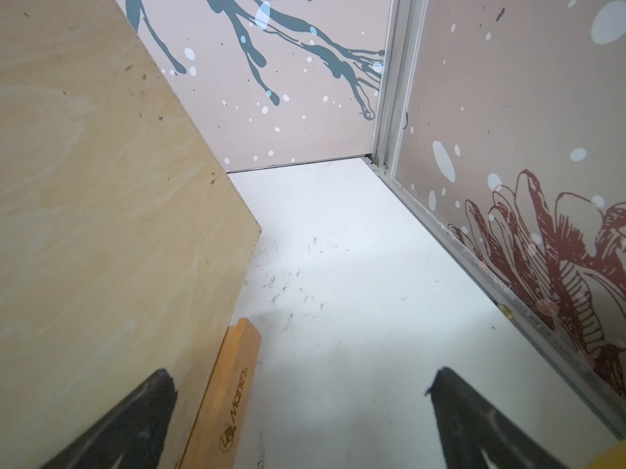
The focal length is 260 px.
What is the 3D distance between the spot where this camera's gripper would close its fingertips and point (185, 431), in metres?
0.071

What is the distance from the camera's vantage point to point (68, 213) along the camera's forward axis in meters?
0.098

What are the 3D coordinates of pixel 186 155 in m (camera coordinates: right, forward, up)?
(-0.084, 0.169, 0.049)

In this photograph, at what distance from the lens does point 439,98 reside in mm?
368

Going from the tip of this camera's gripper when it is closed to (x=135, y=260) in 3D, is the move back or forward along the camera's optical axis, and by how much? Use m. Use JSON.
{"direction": "forward", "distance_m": 0.023}

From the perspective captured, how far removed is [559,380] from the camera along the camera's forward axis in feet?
0.653

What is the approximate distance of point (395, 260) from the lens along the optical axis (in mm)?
287

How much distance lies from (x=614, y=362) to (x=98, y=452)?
35.4 centimetres

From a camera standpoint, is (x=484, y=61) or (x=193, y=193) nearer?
(x=193, y=193)

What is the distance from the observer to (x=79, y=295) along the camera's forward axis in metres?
0.095

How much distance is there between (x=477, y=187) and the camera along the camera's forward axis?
0.330 m

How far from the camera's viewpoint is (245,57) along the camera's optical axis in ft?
1.275

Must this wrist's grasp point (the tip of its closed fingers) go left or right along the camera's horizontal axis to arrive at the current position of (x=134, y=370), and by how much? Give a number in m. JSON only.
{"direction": "left", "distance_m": 0.071}

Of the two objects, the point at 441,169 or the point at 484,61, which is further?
the point at 441,169

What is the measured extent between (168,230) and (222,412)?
91mm

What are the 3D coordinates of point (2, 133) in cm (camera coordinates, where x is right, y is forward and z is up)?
(-10.6, 8.5, 3.2)

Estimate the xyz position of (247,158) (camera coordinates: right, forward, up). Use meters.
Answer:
(-0.120, 0.472, 0.129)

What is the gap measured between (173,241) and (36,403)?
78 mm

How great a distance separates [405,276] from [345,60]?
0.341 meters

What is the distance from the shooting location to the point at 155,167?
0.468 ft

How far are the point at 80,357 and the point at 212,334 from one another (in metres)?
0.066

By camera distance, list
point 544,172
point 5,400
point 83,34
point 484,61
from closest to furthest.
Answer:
1. point 5,400
2. point 83,34
3. point 544,172
4. point 484,61

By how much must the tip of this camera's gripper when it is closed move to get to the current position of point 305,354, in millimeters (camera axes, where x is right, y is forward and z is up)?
(-3, 112, -38)

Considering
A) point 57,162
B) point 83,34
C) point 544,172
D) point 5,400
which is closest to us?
point 5,400

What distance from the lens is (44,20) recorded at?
0.107 m

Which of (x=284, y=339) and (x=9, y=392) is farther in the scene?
(x=284, y=339)

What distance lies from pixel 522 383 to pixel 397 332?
0.088m
